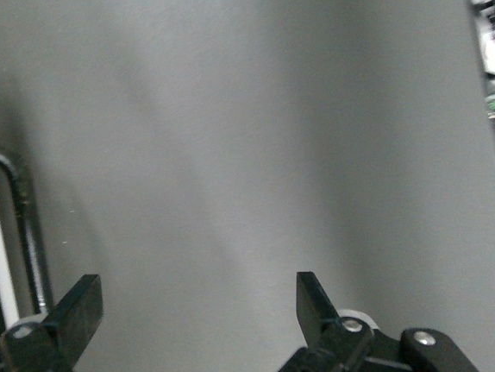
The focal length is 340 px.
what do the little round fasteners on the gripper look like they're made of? shiny metal
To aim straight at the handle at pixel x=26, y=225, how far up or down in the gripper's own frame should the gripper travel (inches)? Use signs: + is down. -1.2
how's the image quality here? it's a bit soft and grainy, with dull, uneven light across the grey surface.
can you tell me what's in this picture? a black robot gripper pokes in from the bottom edge in front of a mostly bare grey surface, with a bent black bar at the left and part of some other object at the top right.
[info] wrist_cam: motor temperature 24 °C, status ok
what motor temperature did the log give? the log gave a motor temperature of 24 °c.
